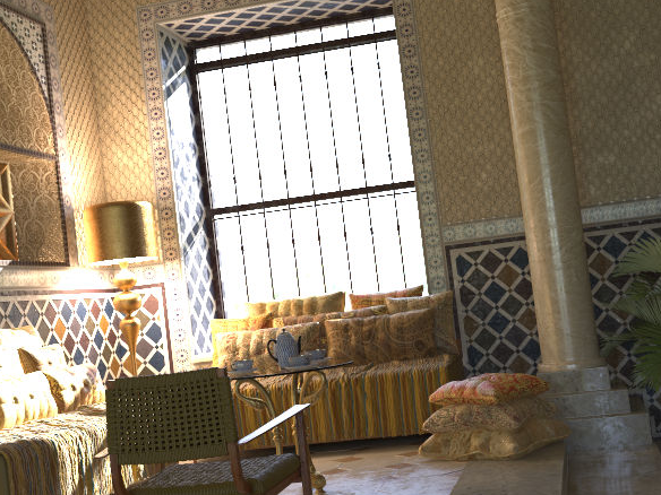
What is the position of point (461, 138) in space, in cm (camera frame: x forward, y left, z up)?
(1095, -144, 120)

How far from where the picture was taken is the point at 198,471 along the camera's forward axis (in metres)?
5.30

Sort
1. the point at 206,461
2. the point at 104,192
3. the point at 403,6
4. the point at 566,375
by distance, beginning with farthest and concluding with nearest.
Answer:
the point at 104,192 > the point at 403,6 > the point at 206,461 > the point at 566,375

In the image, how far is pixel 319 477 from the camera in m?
7.78

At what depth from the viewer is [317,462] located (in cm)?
935

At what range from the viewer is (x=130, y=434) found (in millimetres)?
4843

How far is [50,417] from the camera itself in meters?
8.52

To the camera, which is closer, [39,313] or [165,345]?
[39,313]

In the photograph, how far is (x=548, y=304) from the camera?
9.80 metres

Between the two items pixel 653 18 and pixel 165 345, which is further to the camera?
pixel 165 345

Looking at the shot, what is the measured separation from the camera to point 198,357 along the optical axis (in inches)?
455

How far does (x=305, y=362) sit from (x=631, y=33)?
5477mm

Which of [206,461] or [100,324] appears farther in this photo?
[100,324]

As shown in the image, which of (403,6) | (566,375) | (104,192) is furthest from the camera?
(104,192)

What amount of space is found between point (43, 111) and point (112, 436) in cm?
662

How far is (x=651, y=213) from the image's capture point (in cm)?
1044

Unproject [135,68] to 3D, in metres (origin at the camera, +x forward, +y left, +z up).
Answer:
(11.89, 2.29, 2.11)

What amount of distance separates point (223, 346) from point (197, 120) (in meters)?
3.35

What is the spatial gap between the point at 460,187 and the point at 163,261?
140 inches

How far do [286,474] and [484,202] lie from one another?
6.21 m

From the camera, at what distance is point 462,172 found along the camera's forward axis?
35.9 feet

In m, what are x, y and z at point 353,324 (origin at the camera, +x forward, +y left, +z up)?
(10.44, -0.24, -0.81)

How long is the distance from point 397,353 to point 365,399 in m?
0.73
